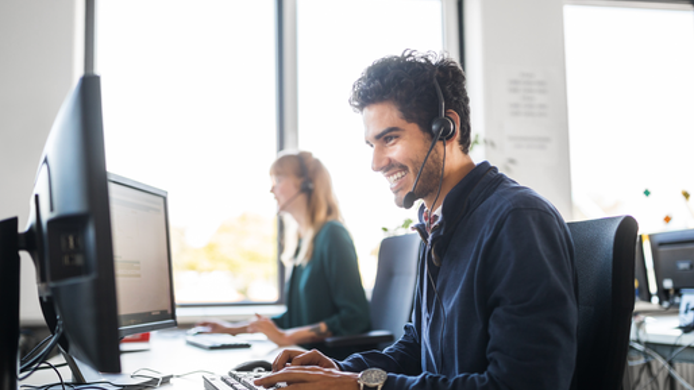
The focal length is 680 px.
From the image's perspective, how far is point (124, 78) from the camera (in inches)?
137

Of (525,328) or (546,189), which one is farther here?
(546,189)

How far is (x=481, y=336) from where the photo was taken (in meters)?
1.13

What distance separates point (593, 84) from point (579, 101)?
5.4 inches

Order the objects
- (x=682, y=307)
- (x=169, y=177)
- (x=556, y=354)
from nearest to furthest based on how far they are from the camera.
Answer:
(x=556, y=354) < (x=682, y=307) < (x=169, y=177)

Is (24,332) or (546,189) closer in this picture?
(24,332)

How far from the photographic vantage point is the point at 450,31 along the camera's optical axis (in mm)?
3769

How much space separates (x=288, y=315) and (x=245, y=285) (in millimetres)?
746

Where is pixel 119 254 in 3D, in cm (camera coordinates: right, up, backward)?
(-46, -12, -136)

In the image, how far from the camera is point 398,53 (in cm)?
144

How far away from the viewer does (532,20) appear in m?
3.65

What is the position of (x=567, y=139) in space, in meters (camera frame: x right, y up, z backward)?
(1.18, 0.30, -3.63)

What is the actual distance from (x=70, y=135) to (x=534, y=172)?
3075 mm

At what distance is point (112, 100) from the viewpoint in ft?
11.2

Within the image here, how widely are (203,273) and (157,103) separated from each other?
2.97 ft

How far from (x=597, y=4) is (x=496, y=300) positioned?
343cm

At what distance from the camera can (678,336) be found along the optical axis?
259cm

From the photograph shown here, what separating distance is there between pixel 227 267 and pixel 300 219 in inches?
32.0

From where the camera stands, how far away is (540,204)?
1.14 meters

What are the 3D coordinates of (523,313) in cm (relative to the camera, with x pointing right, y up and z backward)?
(27, -18, -102)

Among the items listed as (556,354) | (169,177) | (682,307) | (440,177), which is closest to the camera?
(556,354)

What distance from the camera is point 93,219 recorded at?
0.75 metres

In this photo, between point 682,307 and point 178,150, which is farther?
point 178,150
